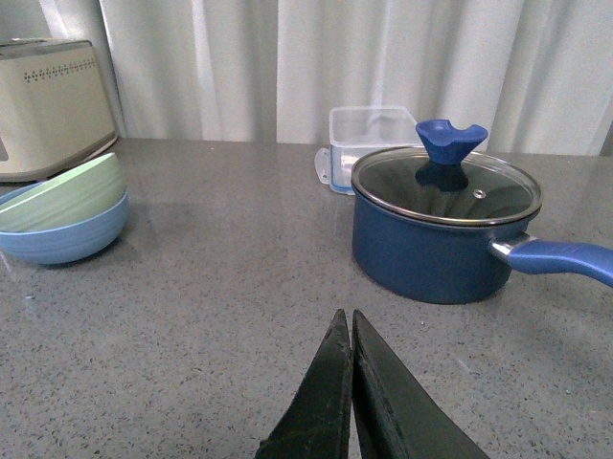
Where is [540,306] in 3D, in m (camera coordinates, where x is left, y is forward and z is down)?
(-0.204, 0.329, 0.063)

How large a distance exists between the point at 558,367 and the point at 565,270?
0.08 meters

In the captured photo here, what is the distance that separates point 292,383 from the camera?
261mm

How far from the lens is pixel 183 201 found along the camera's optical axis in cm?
51.2

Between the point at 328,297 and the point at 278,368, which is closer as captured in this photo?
the point at 278,368

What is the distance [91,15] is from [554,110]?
80.1 cm

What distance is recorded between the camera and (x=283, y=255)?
1.307 ft

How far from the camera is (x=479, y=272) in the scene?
12.15 inches

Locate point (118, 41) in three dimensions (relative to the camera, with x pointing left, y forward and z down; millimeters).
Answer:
(323, 647, -331)

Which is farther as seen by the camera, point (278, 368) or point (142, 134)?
point (142, 134)

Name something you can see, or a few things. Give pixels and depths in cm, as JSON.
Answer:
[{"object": "dark navy pot", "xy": [442, 225], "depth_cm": 28.3}]

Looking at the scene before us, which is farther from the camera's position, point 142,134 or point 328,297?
point 142,134

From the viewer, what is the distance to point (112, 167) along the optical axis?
369mm

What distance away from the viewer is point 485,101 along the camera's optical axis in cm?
64.1

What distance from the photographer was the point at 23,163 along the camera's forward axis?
53.0 centimetres

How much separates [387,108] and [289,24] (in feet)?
0.70

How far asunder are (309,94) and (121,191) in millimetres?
405

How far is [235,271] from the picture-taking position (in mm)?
375
